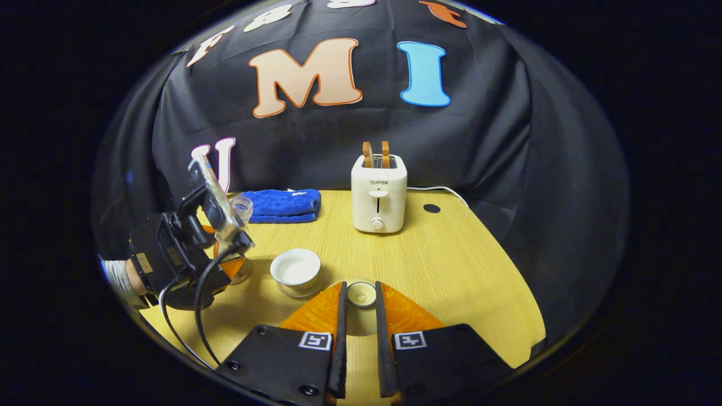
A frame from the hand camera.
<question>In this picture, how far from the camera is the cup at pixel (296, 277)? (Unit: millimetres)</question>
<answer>271</answer>
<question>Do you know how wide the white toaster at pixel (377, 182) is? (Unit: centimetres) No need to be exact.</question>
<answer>12</answer>
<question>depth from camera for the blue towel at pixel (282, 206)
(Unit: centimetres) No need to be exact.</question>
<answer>53</answer>
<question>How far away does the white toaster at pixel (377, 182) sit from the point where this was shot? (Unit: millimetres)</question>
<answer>379</answer>
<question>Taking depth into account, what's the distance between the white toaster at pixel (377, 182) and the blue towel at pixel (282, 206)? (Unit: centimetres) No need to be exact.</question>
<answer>32</answer>
